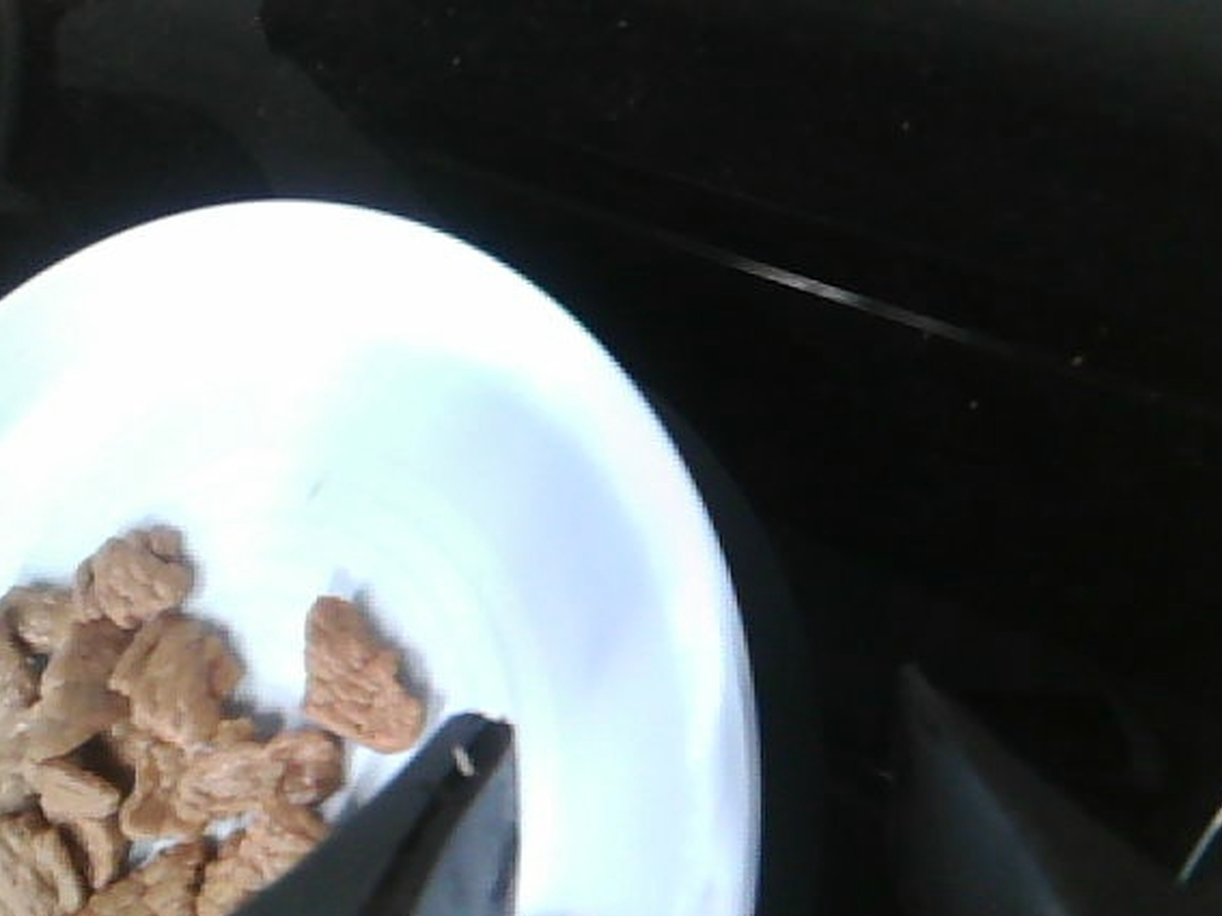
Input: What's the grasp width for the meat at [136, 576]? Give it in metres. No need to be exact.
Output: 0.02 metres
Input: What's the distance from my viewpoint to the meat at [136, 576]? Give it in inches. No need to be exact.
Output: 7 inches
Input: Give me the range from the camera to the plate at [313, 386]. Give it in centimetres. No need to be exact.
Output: 19 centimetres
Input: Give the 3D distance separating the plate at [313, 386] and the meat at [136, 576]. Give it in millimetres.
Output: 44 millimetres
